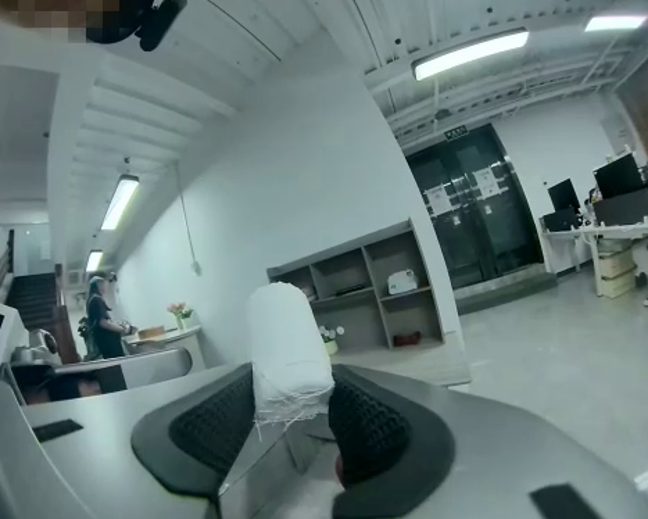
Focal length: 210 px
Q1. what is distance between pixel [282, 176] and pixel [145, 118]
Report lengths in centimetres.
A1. 135 cm

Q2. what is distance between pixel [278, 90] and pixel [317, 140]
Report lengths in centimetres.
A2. 59 cm

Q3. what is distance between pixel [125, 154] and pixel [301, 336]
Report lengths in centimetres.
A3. 248 cm

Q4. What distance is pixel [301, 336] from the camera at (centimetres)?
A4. 11 cm

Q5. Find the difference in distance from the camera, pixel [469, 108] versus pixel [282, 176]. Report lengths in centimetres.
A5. 117 cm

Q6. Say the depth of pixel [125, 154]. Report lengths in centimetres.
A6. 137 cm

